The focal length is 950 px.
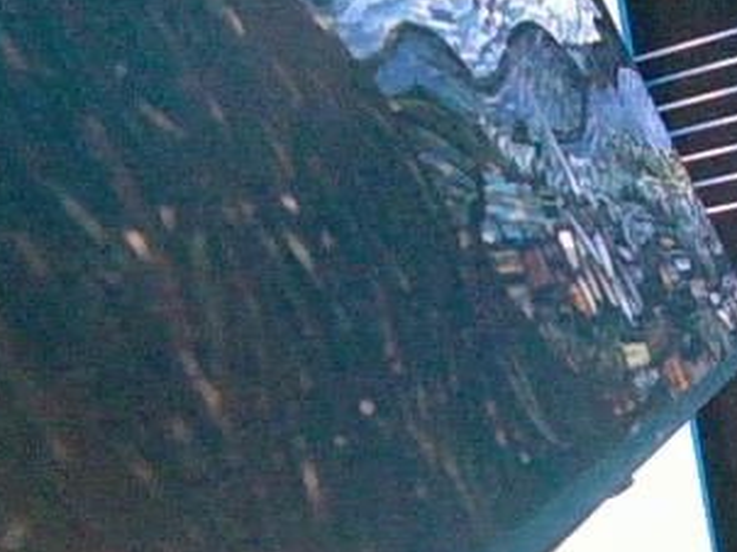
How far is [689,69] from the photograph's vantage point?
2.078 ft

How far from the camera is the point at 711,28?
0.627 m

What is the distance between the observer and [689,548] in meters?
0.507

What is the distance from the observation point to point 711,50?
0.627 m

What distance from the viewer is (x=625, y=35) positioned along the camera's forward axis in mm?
631

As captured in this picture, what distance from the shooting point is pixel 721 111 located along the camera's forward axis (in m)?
0.622

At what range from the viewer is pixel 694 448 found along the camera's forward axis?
1.873 ft

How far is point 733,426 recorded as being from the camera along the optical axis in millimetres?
612
